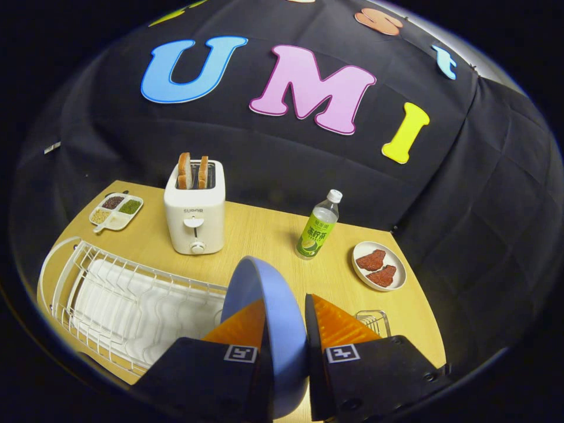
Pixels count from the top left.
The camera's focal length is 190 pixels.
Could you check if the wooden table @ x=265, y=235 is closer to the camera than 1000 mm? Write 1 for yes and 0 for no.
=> 1
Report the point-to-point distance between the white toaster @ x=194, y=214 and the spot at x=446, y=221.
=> about 992 mm
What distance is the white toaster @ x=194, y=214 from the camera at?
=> about 327 mm
